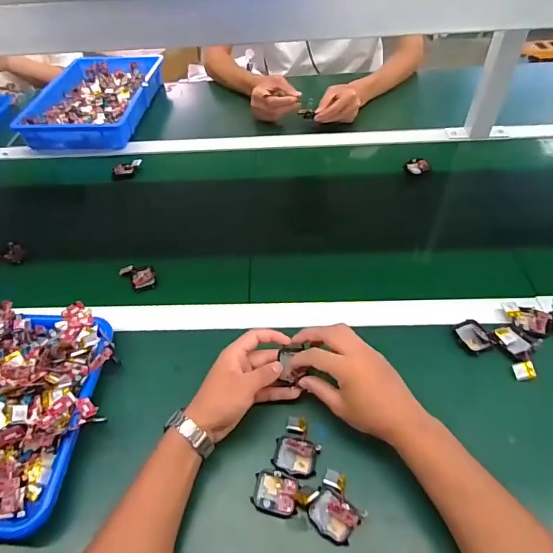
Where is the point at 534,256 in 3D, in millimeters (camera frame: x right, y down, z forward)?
(371, -31, 629)

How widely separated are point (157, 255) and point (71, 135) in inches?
12.48

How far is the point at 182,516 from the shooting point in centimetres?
43.2

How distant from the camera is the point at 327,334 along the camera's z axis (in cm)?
47.9

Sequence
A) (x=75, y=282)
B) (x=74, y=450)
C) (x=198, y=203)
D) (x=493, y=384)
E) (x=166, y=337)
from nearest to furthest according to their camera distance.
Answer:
(x=74, y=450) → (x=493, y=384) → (x=166, y=337) → (x=75, y=282) → (x=198, y=203)

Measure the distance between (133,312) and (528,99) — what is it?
928 mm

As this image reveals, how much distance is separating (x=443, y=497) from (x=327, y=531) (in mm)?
115

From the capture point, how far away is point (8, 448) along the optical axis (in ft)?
1.481

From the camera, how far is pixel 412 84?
40.06 inches

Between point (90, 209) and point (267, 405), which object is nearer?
point (267, 405)

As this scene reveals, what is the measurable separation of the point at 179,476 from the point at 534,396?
0.407 meters

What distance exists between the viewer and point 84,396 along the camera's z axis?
0.497 meters

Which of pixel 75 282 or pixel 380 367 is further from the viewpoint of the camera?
pixel 75 282

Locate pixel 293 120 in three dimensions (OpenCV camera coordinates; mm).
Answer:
(36, -352, 933)

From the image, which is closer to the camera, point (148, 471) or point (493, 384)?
point (148, 471)

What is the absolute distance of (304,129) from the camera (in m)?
0.932

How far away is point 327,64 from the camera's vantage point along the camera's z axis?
106.1 centimetres

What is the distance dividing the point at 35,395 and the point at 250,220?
19.86 inches

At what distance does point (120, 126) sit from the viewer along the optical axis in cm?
82.9

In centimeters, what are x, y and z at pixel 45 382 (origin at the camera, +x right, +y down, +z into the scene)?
(-26.6, 12.1, 48.8)

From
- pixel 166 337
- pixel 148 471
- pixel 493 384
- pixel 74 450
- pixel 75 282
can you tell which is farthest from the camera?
pixel 75 282

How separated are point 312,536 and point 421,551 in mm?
101

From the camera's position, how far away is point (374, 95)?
0.931m
